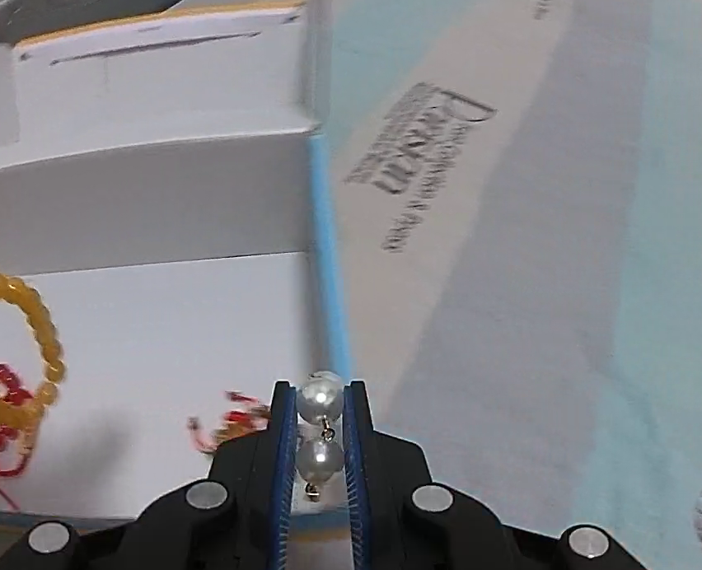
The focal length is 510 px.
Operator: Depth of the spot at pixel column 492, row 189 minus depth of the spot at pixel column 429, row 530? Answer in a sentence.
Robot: The range offset of the spot at pixel column 492, row 189 beyond the spot at pixel column 429, row 530 is 15.6 inches.
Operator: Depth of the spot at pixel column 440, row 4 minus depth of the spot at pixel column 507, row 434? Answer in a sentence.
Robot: The range offset of the spot at pixel column 440, row 4 beyond the spot at pixel column 507, row 434 is 15.1 inches.
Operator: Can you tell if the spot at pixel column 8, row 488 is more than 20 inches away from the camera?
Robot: no
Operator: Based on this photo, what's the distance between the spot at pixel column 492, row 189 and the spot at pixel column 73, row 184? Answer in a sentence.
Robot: The direct distance between the spot at pixel column 492, row 189 and the spot at pixel column 73, row 184 works out to 14.4 inches.
